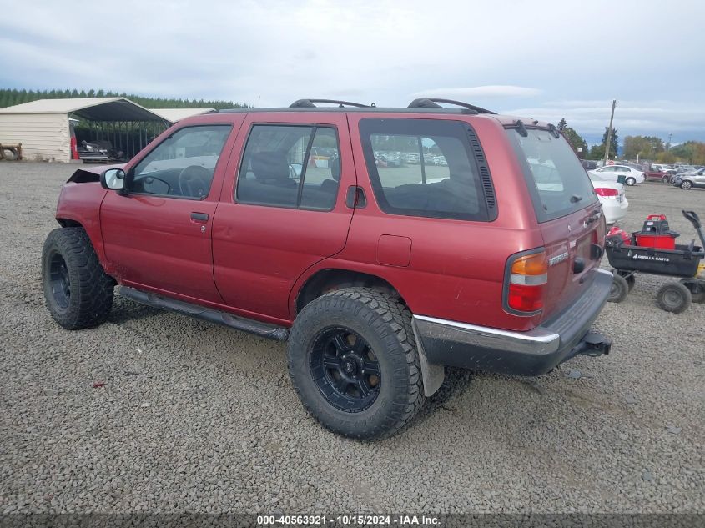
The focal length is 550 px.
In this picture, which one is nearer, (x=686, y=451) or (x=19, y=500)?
(x=19, y=500)

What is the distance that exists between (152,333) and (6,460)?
6.21 ft

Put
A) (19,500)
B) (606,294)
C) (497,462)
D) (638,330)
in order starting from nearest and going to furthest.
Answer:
(19,500) → (497,462) → (606,294) → (638,330)

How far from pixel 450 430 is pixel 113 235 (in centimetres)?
297

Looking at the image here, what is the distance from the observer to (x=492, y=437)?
11.0ft

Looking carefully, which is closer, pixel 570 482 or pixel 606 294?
pixel 570 482

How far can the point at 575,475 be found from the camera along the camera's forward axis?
300 centimetres

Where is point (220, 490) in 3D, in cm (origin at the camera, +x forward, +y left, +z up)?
(277, 66, -114)

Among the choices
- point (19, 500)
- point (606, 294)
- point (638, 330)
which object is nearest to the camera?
point (19, 500)

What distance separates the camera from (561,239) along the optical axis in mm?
3000

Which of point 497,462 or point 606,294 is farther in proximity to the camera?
point 606,294

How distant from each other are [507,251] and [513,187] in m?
0.34

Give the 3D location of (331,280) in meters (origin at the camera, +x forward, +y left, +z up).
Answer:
(3.50, 0.13, -0.11)

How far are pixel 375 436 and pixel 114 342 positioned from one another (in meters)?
2.52

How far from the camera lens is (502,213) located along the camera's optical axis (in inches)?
110

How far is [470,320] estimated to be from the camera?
286cm

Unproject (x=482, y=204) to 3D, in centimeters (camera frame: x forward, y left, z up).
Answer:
(285, -67, 31)

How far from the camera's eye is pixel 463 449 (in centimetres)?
321

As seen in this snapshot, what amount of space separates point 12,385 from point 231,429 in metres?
1.62

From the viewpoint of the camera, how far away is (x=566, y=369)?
4344 millimetres

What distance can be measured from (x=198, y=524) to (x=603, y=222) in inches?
127

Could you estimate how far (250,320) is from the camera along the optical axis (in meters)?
3.92

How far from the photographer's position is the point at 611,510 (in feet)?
8.93
